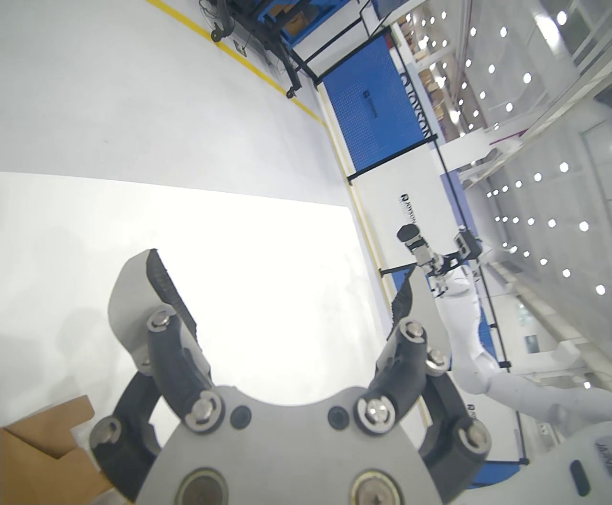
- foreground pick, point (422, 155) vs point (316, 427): point (316, 427)
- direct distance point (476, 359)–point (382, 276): 2.70 m
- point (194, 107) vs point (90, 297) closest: point (90, 297)
